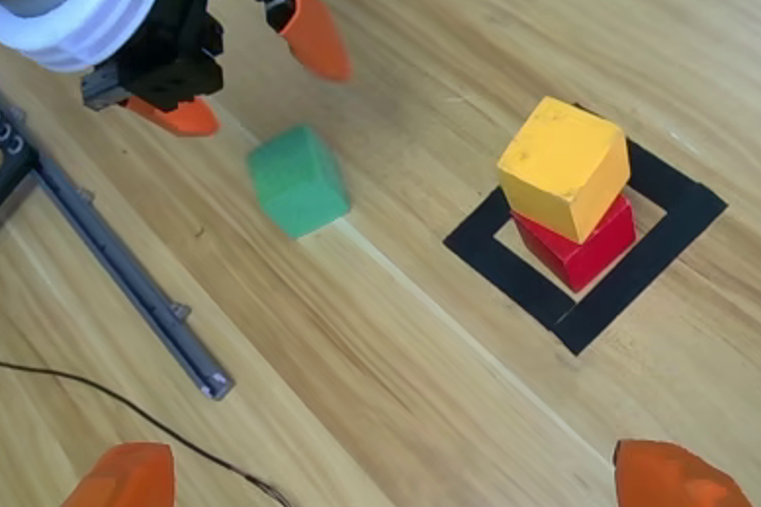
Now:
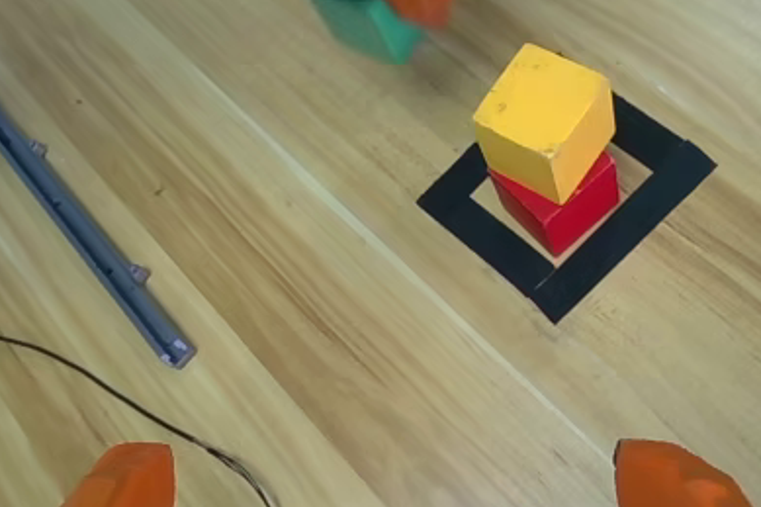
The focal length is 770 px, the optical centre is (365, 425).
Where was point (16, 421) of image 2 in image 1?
[63, 451]
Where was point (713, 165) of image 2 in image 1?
[724, 205]
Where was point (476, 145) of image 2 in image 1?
[499, 189]
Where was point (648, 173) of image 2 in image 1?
[662, 213]
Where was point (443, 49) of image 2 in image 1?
[466, 100]
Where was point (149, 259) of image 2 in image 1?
[190, 297]
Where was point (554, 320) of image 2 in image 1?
[575, 351]
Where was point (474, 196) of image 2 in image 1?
[498, 237]
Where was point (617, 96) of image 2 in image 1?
[632, 143]
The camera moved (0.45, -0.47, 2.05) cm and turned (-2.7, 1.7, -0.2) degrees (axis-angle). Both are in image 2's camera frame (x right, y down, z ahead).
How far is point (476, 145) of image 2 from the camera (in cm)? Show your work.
Same point in image 1: (499, 189)
Lens distortion: small
With the camera's turn undone = (499, 189) rotated by (2.7, -1.7, 0.2) degrees = (478, 150)
Parallax in y = 150 - 145 = 5 px, too small to triangulate
Depth ≈ 39.5 cm
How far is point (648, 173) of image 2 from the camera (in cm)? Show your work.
Same point in image 1: (662, 213)
Lens distortion: small
With the camera's turn undone = (662, 213) rotated by (2.7, -1.7, 0.2) degrees = (641, 177)
Parallax in x = 641 - 648 = -7 px, too small to triangulate
Depth ≈ 36.0 cm
